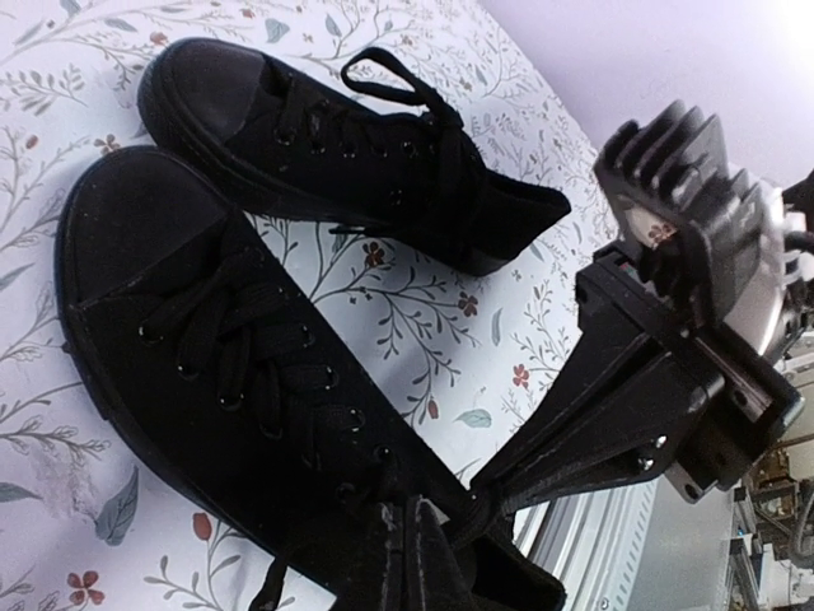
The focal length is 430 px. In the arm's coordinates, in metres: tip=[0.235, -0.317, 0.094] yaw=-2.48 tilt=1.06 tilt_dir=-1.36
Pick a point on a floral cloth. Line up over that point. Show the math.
Floral cloth: at (464, 353)
Where the gripper would land: (307, 510)
Gap right in the image ≈ 0.114 m
Gap up in the image ≈ 0.091 m
Image right, in the arm's axes = (cos(yaw), sin(yaw)) = (cos(-2.48), sin(-2.48)) = (-0.789, -0.614)
Image up, in the arm's axes = (-sin(yaw), cos(yaw)) = (0.614, -0.789)
Move = gap right × image right + gap up × image up = 0.114 × (-0.789, -0.614) + 0.091 × (0.614, -0.789) = (-0.034, -0.142) m
Goal = tip + move = (0.235, -0.317) + (-0.034, -0.142) = (0.201, -0.459) m
Distance to move = √((-0.034)² + (-0.142)²) = 0.146 m
Lined up to begin with (within 0.02 m)? 0.146 ≥ 0.02, so no
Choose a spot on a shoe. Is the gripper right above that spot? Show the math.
Shoe: at (289, 147)
Where the gripper would land: (307, 510)
Gap right in the image ≈ -0.026 m
Gap up in the image ≈ 0.144 m
Image right, in the arm's axes = (cos(yaw), sin(yaw)) = (cos(-2.48), sin(-2.48)) = (-0.789, -0.614)
Image up, in the arm's axes = (-sin(yaw), cos(yaw)) = (0.614, -0.789)
Move = gap right × image right + gap up × image up = -0.026 × (-0.789, -0.614) + 0.144 × (0.614, -0.789) = (0.109, -0.098) m
Goal = tip + move = (0.235, -0.317) + (0.109, -0.098) = (0.344, -0.415) m
Distance to move = √(0.109² + (-0.098)²) = 0.147 m
Lined up (within 0.02 m)? 0.147 ≥ 0.02, so no
